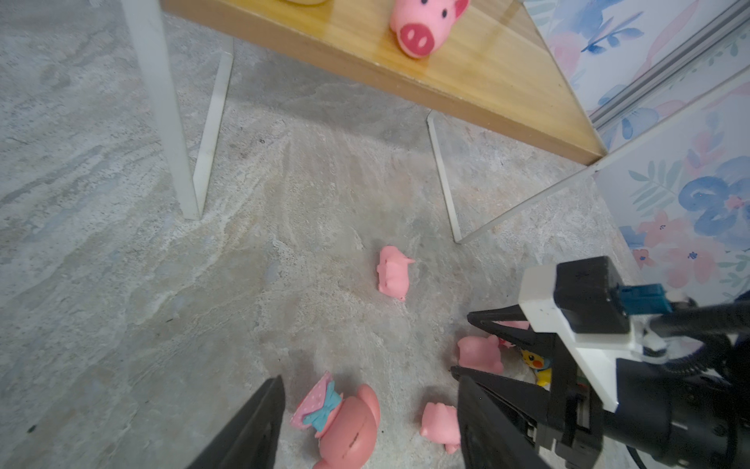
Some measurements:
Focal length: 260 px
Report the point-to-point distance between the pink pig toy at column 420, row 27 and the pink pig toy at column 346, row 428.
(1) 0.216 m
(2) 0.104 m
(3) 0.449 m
1
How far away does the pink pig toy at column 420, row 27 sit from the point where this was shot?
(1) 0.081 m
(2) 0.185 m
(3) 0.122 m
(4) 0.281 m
3
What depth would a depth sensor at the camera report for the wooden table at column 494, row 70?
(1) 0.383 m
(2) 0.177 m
2
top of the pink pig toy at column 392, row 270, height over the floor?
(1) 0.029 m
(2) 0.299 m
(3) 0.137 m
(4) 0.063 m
1
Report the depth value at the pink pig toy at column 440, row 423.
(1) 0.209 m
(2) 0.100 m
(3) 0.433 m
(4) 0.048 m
1
